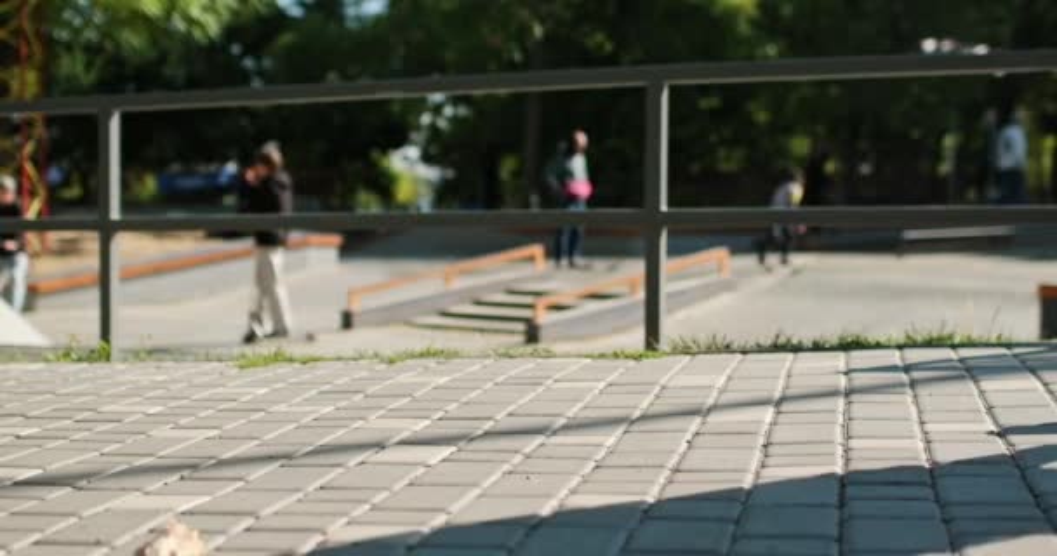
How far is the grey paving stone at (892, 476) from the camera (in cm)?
359.4
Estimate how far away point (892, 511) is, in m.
3.275
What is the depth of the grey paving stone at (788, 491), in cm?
345.5
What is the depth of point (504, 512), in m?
3.371
